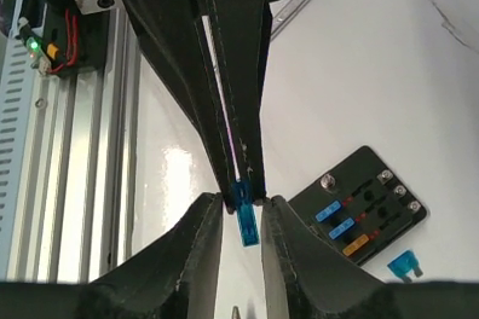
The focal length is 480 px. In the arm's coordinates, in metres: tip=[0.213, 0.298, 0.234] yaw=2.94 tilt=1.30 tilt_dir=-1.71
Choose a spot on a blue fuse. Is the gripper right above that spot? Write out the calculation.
Blue fuse: pixel (242, 192)
Spot straight below the gripper: (232, 204)
Error right in the picture: about 0.003 m
Error up in the picture: about 0.005 m
Picture right, in the arm's axes = (cos(yaw), sin(yaw)) = (cos(2.94), sin(2.94)) = (-0.980, 0.200)
Picture up, in the arm's axes = (-sin(yaw), cos(yaw)) = (-0.200, -0.980)
Move = error right * picture right + error up * picture up = 0.003 * (-0.980, 0.200) + 0.005 * (-0.200, -0.980) = (-0.004, -0.004) m
New position = tip + move = (0.213, 0.298) + (-0.004, -0.004) = (0.209, 0.294) m
Distance to move = sqrt((-0.004)^2 + (-0.004)^2) = 0.006 m
Lined up (within 0.02 m)? 0.006 < 0.02, so yes
